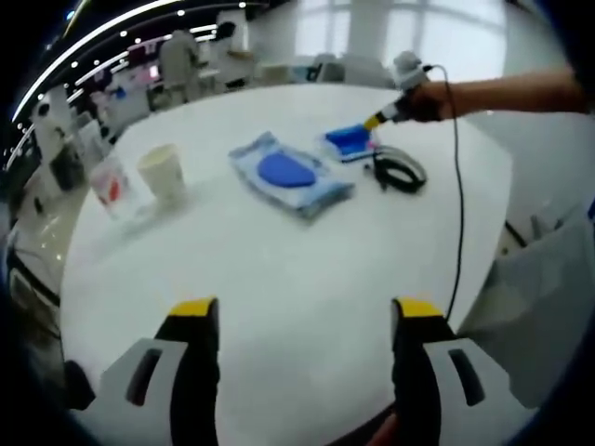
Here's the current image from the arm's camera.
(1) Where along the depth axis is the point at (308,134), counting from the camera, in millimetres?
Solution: about 445 mm
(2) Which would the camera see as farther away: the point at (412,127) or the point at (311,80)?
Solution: the point at (311,80)
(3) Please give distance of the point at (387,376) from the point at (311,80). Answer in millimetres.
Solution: about 2779 mm
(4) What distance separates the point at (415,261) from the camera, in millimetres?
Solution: about 219 mm
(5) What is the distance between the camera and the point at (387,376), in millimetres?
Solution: about 128 mm
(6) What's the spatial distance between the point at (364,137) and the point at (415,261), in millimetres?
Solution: about 295 mm
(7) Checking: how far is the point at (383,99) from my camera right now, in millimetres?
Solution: about 915 mm
